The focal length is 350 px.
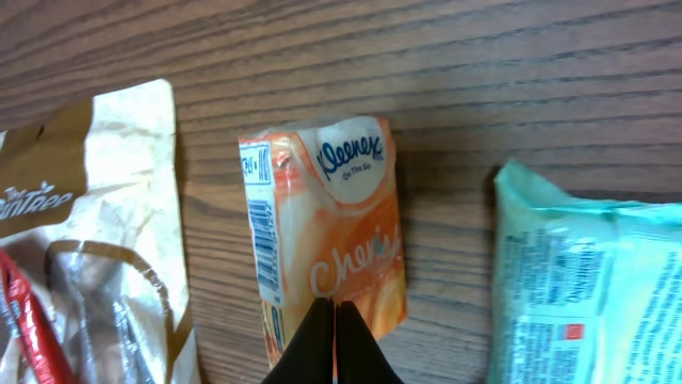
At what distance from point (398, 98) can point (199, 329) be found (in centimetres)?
14.8

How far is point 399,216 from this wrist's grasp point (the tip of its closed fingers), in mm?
55

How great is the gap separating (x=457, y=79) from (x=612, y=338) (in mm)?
95

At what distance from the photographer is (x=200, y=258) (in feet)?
0.555

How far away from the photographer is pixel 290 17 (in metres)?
0.139

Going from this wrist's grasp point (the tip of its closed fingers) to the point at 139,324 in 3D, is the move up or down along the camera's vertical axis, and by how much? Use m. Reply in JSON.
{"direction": "down", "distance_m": 0.029}

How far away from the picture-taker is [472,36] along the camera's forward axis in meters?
0.122

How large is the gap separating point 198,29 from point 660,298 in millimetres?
189

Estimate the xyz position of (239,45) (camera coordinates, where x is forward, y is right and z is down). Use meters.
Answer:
(0.148, -0.042, -0.062)

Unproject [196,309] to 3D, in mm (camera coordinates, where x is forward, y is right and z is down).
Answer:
(175, -72, 60)

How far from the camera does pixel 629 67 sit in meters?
0.110

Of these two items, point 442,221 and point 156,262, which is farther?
point 156,262

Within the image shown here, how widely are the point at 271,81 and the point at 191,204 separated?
7.1cm

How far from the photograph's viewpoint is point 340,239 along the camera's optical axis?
0.329ft

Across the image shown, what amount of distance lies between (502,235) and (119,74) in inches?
7.23

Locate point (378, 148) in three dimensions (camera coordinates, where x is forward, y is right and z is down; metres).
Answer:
(0.112, 0.013, -0.014)

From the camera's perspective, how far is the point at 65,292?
0.155 meters

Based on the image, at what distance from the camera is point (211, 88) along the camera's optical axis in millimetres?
154

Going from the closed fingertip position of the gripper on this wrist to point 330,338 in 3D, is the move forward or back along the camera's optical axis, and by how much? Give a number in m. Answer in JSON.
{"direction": "back", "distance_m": 0.020}

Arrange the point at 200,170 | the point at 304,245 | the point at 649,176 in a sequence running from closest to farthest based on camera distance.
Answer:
the point at 304,245, the point at 649,176, the point at 200,170

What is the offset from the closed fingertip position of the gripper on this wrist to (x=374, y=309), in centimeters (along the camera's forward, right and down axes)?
(2.1, 1.2, 0.5)

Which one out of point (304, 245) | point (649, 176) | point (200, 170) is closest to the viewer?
point (304, 245)

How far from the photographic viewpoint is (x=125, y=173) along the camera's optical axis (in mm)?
155

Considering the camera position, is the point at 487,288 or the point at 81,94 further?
the point at 81,94

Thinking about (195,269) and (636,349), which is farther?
(195,269)

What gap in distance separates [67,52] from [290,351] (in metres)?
0.198

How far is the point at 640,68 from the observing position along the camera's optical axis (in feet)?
0.358
